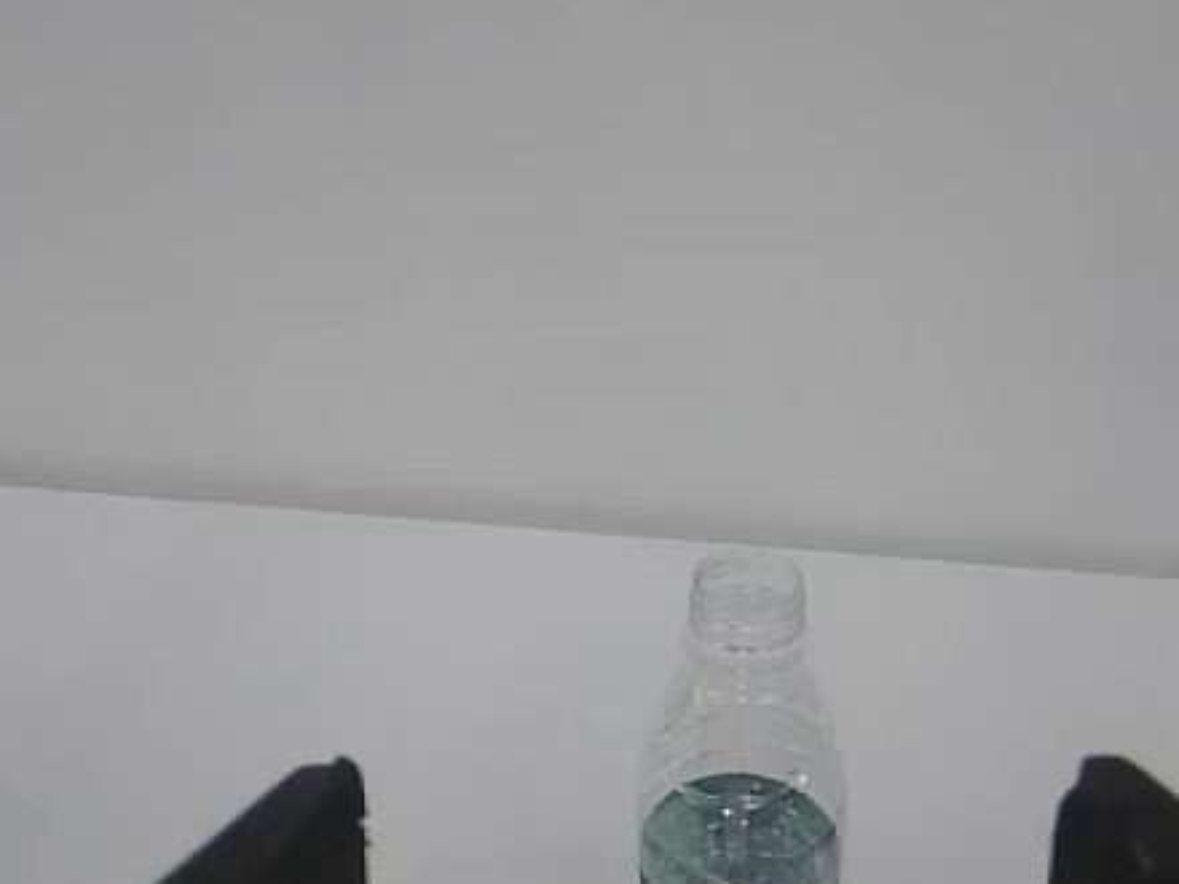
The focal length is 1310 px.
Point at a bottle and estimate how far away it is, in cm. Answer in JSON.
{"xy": [740, 767], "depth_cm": 33.7}
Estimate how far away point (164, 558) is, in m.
0.638
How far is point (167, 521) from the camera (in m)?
0.669
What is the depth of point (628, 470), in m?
0.684
